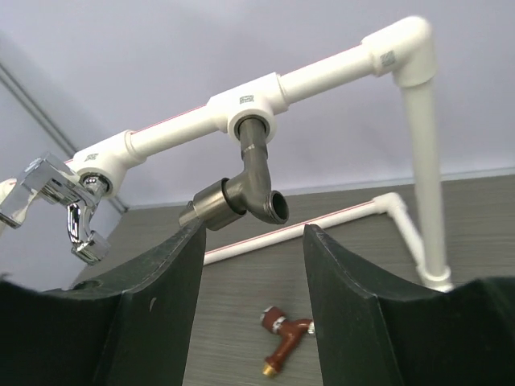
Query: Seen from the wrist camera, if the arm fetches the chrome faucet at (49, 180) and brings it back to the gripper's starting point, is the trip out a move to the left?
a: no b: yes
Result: b
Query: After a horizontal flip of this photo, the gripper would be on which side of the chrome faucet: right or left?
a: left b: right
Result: a
